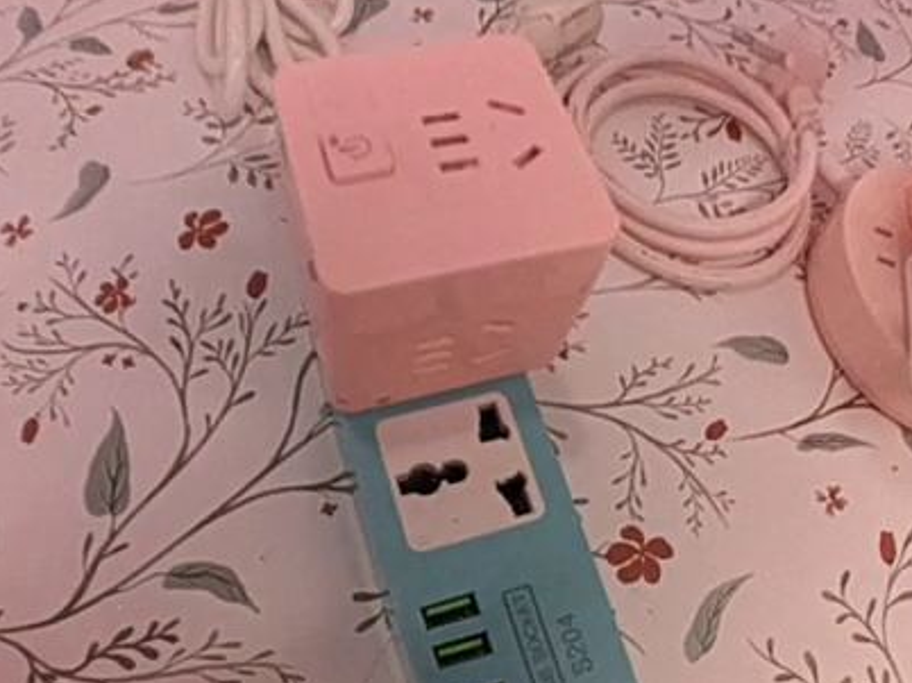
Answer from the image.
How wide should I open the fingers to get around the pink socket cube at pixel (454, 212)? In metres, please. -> 0.059 meters.
